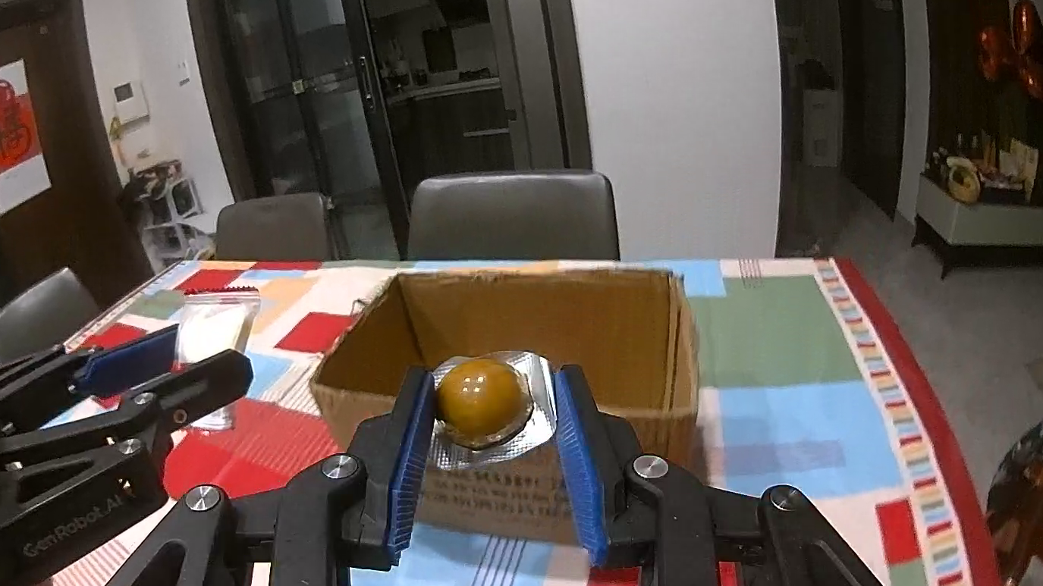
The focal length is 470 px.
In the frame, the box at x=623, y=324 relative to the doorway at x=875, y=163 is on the left.
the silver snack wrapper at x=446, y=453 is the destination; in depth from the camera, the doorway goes closer
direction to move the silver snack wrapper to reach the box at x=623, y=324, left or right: right
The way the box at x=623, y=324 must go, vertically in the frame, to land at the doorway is up.
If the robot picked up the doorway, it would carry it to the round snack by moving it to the left in the frame.
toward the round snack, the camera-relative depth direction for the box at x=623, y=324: closer
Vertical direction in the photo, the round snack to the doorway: up.
